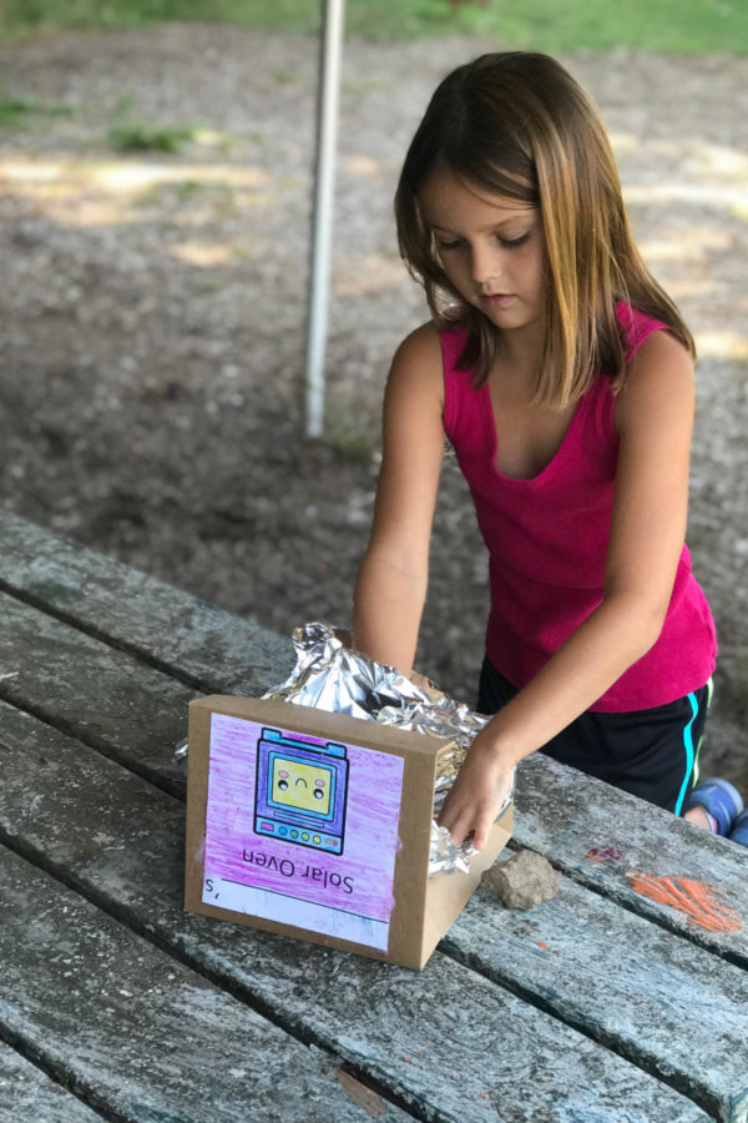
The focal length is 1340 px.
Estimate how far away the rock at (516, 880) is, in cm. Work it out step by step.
Edge pixels: (499, 903), (548, 861)
Physical size ≈ 5.6 cm
Size in the image = √((548 - 499)² + (903 - 861)²) = 65 px
Distance = focal length · physical size / size in the image = 1340 · 5.6 / 65 = 115.4 cm
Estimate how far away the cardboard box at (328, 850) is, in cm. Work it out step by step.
Edge pixels: (188, 747), (511, 834)
Physical size ≈ 26.8 cm
Size in the image = √((511 - 188)² + (834 - 747)²) = 335 px
Distance = focal length · physical size / size in the image = 1340 · 26.8 / 335 = 107.2 cm
